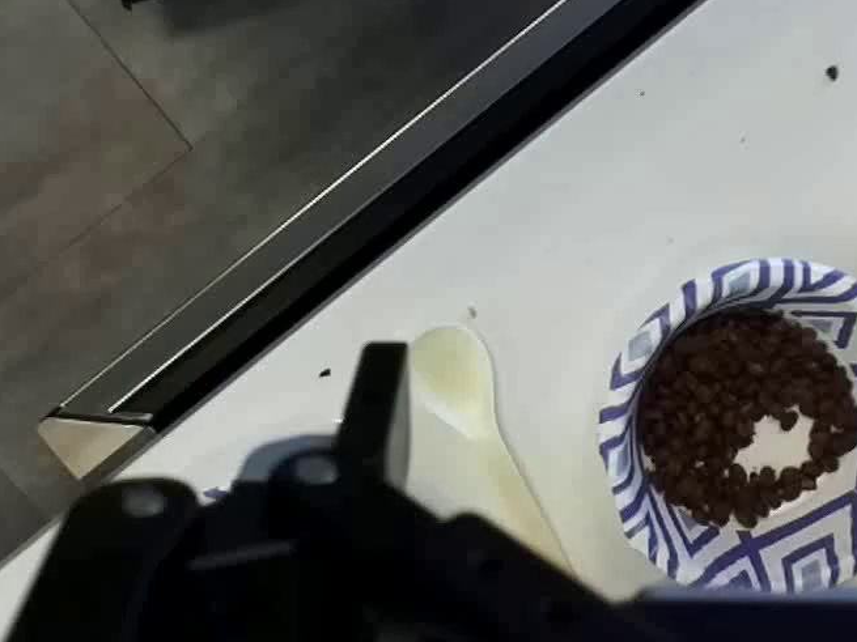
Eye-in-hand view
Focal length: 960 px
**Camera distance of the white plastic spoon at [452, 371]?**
About 0.433 m

